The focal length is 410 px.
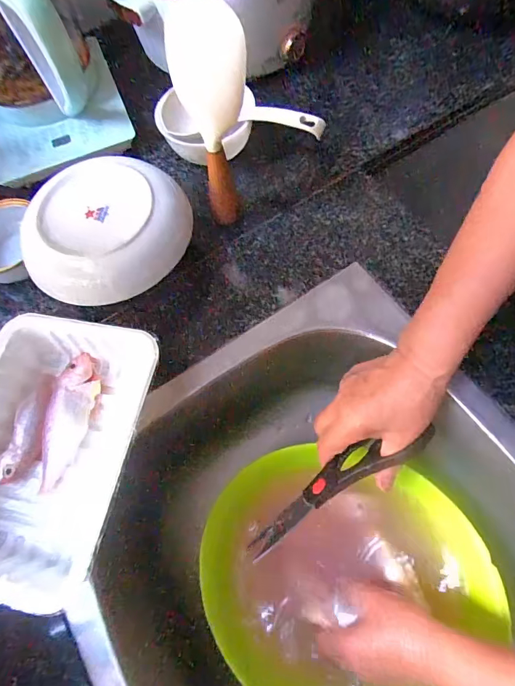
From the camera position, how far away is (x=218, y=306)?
436 mm

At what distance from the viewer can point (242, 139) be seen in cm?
47.3

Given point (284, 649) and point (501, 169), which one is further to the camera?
point (284, 649)

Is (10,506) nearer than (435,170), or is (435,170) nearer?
(10,506)

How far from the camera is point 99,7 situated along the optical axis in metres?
0.495

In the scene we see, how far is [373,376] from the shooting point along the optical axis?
35.6 cm

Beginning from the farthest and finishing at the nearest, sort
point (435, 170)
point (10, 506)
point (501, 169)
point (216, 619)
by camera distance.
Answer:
point (435, 170), point (216, 619), point (10, 506), point (501, 169)

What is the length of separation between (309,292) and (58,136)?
389 millimetres

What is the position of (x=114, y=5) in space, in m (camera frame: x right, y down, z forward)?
(-0.172, -0.405, 0.487)

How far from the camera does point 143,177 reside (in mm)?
408

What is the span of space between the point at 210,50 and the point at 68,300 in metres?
0.248

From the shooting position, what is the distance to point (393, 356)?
13.89 inches

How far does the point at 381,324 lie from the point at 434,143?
0.260 m

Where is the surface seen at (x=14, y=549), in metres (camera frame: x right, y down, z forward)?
(-0.212, 0.181, 0.355)

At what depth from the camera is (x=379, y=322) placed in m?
0.415

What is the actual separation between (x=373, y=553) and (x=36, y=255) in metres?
0.458

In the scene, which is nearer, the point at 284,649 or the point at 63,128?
the point at 284,649

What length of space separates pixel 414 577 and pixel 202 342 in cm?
32.2

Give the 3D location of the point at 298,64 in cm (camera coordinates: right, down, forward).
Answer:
(5.7, -38.4, 56.1)

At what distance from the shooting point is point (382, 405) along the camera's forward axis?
13.39 inches

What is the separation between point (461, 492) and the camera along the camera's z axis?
0.411 meters

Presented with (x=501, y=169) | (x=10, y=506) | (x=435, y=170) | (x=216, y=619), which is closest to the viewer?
(x=501, y=169)

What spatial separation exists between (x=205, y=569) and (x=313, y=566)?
0.117 meters
